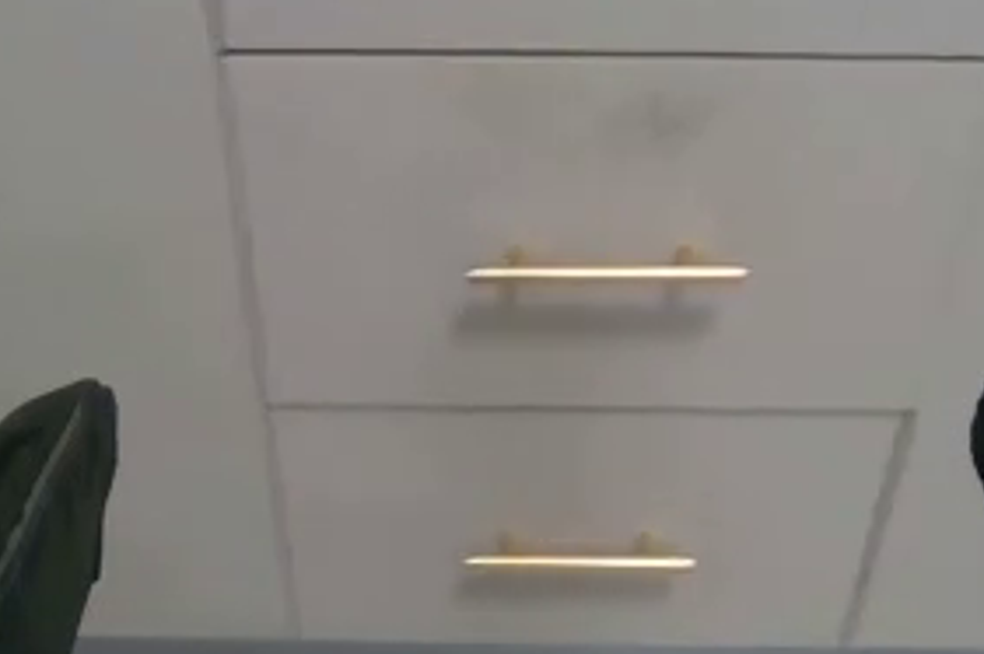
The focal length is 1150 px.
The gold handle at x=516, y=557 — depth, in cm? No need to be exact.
75 cm
